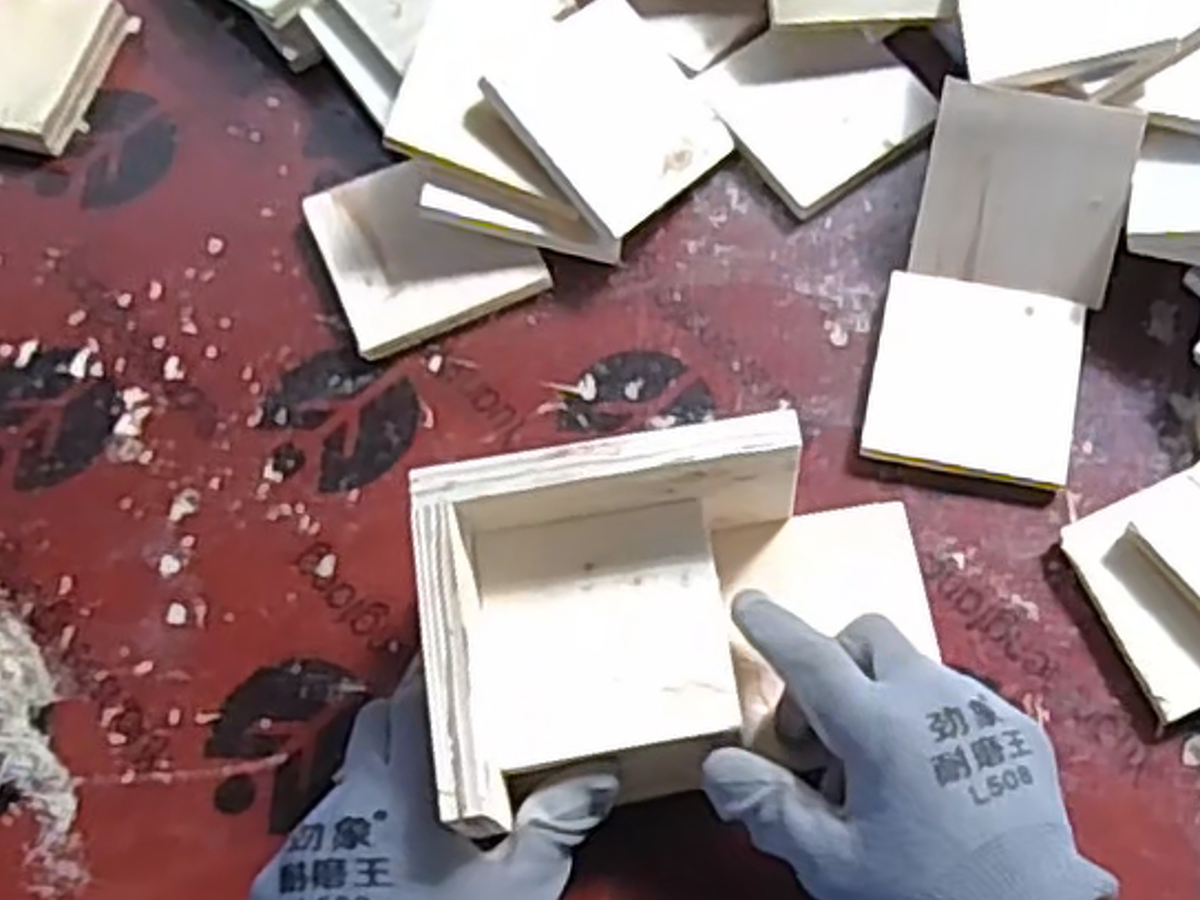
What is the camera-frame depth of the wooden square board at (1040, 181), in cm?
57.0
